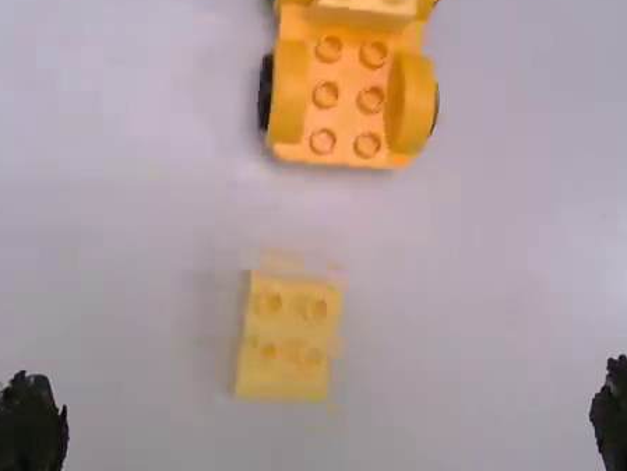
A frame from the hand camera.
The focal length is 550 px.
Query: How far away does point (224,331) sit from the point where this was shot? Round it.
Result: around 8 inches
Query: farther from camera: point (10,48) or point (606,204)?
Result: point (606,204)
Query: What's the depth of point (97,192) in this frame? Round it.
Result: around 8 inches
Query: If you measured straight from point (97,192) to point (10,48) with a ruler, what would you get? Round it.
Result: around 2 inches
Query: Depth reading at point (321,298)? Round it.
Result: around 7 inches
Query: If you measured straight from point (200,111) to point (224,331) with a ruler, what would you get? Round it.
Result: around 3 inches
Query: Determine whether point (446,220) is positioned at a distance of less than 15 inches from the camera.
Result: yes
